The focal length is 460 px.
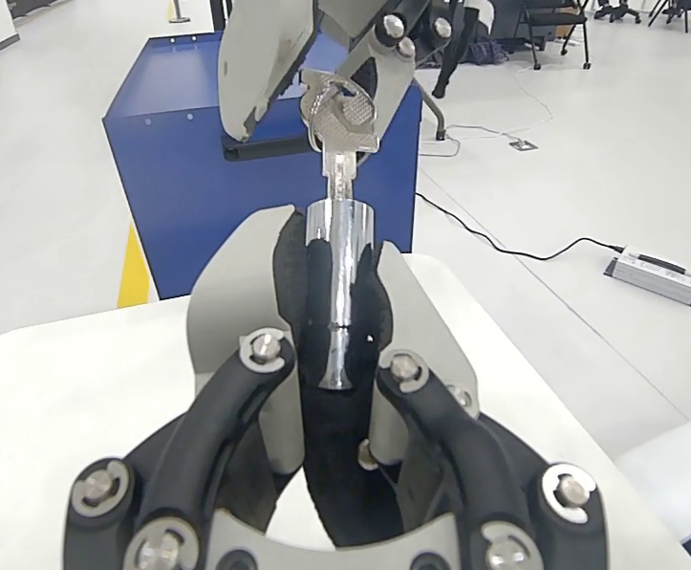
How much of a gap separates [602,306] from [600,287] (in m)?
0.102

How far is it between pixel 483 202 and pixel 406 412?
2.083 meters

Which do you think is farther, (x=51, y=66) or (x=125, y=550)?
(x=51, y=66)

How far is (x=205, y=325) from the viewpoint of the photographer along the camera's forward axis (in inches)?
3.83

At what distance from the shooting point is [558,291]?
60.88 inches

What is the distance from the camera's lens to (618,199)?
2.030m

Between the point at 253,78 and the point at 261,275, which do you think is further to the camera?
the point at 253,78

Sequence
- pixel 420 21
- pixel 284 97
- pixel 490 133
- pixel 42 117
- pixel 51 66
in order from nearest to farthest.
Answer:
pixel 420 21 < pixel 284 97 < pixel 490 133 < pixel 42 117 < pixel 51 66

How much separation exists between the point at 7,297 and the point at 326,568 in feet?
6.110

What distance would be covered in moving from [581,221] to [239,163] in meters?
1.721

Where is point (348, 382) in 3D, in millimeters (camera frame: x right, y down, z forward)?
(1, 23, 109)

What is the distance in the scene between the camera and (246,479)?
0.279ft

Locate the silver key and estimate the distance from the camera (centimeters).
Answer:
(340, 120), 14.1 centimeters

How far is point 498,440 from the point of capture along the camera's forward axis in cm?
8.2

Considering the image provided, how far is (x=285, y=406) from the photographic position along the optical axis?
0.095 metres

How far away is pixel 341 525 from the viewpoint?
0.112 metres

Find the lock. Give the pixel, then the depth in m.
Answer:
(340, 286), 0.114 m

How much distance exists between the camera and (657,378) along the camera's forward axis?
4.112 feet

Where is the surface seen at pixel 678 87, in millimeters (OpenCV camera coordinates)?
(2494, -1469, 3260)
